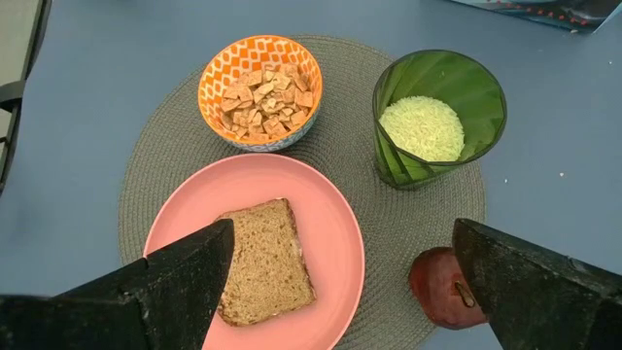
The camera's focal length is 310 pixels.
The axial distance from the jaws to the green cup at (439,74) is 0.159m.
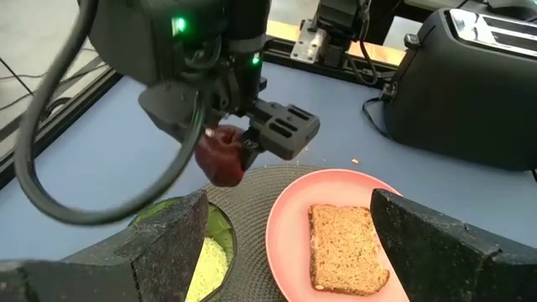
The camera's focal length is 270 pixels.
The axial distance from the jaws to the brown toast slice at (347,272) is 0.139m.
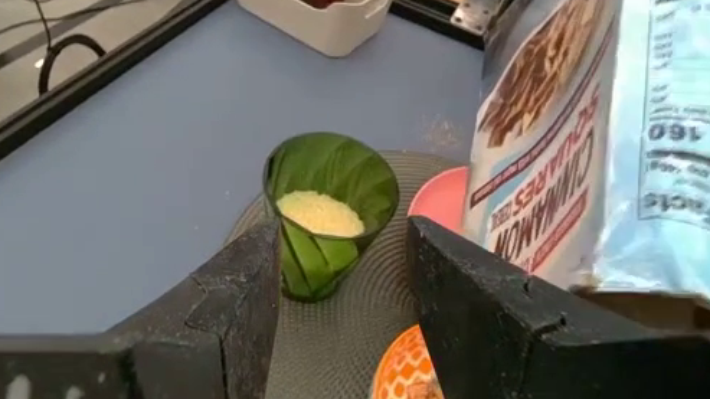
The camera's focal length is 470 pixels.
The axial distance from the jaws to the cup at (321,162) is 0.232m.
